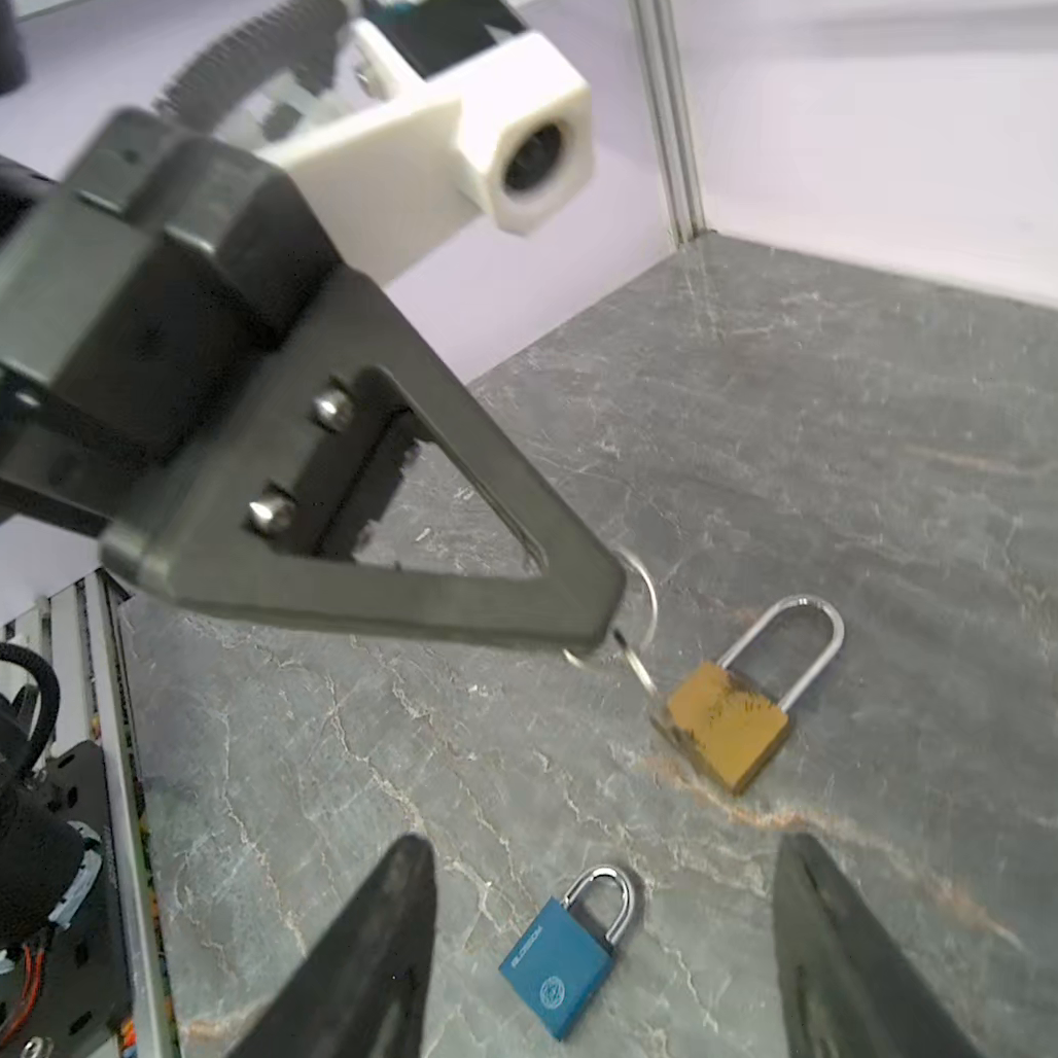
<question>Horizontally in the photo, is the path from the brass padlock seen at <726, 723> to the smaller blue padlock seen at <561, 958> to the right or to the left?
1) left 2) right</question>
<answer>1)</answer>
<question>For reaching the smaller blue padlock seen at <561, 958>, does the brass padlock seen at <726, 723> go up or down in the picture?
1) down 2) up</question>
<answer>1)</answer>
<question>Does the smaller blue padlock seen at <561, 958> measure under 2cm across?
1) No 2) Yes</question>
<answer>1)</answer>
